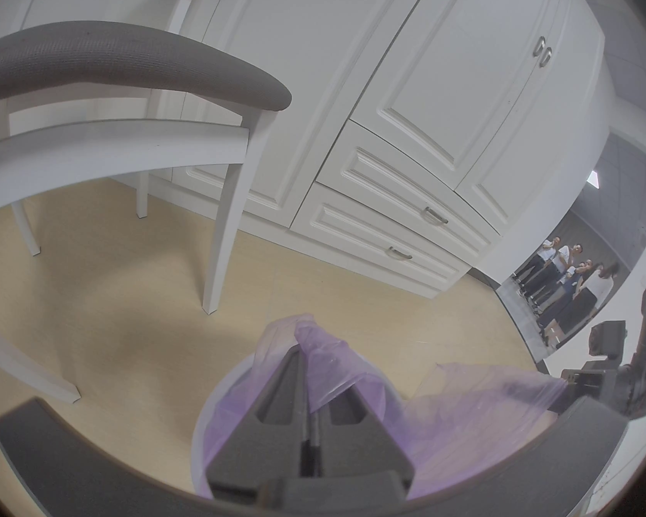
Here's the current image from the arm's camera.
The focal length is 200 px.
### Is the separation between the spot at column 178, row 383 and the camera under 30 in?
A: No
B: Yes
B

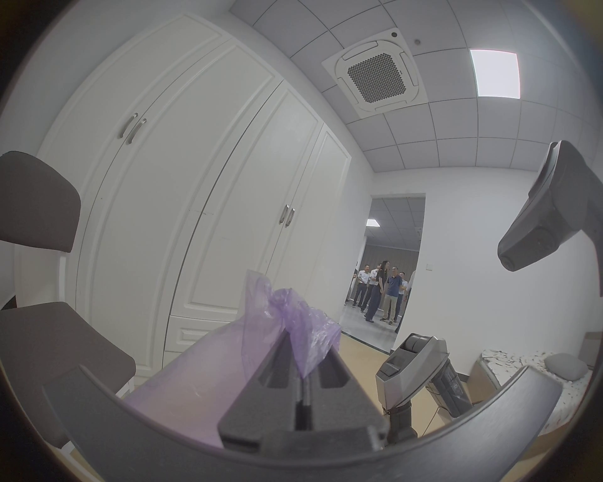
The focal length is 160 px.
### Is the separation between the spot at column 371, row 194 and the camera under 200 in?
A: No
B: Yes
B

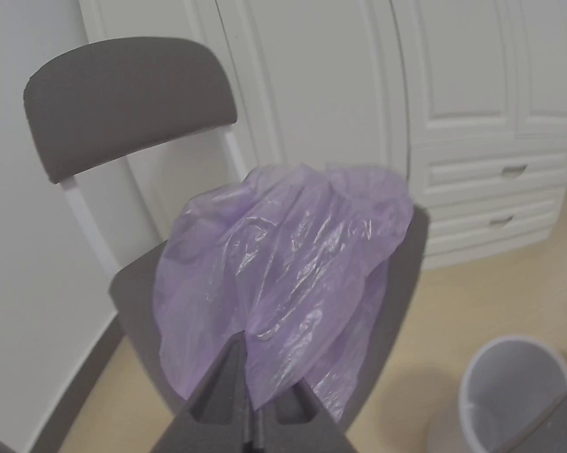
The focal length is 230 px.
### Is the separation between the spot at column 280, row 85 and the camera under 30 in?
A: Yes
B: No
A

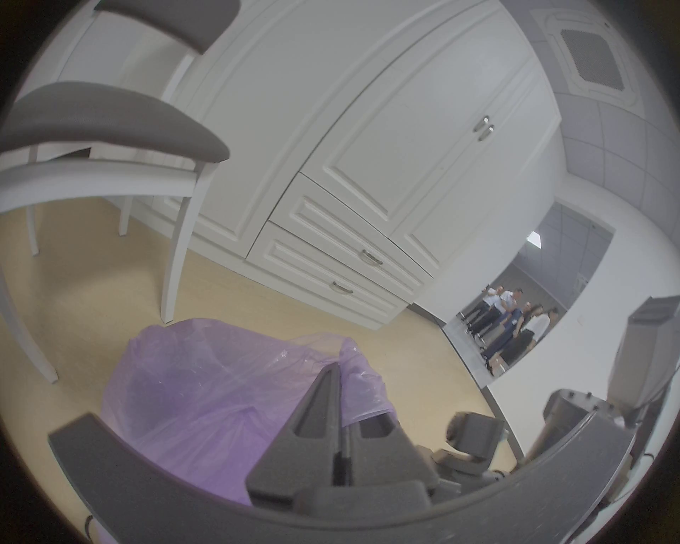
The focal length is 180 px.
### Is the separation between the spot at column 295, row 137 and the camera under 9.2 in?
A: No
B: Yes
A

